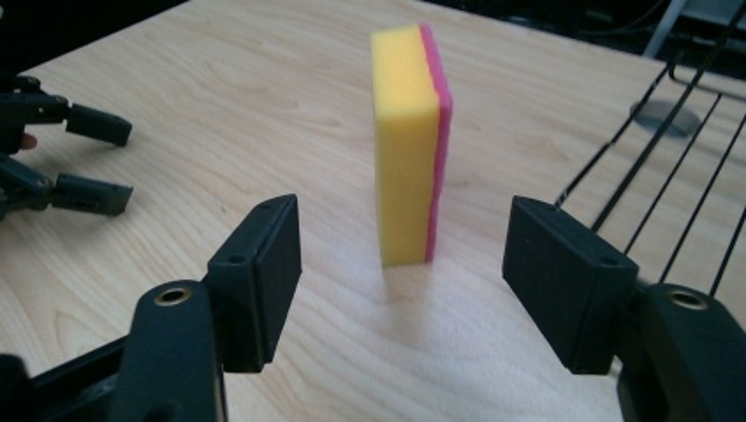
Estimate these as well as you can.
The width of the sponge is 1.1 in.
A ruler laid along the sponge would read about 4.9 in.
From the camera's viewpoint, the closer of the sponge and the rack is the sponge.
